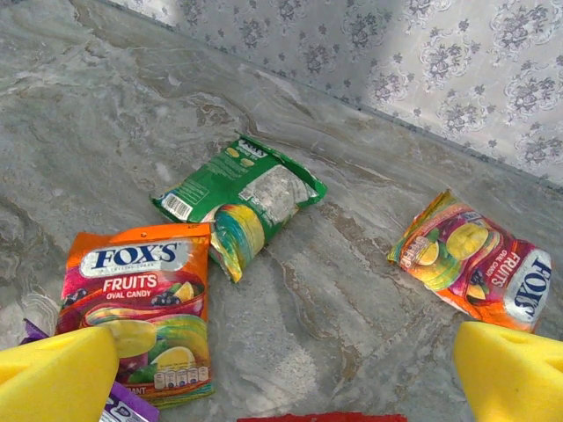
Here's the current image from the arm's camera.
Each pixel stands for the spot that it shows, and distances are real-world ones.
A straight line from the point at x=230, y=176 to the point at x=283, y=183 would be 6 centimetres long.
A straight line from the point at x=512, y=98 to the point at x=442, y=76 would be 9 centimetres long.
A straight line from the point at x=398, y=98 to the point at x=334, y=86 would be 10 centimetres long.
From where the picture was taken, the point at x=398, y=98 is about 51 centimetres away.
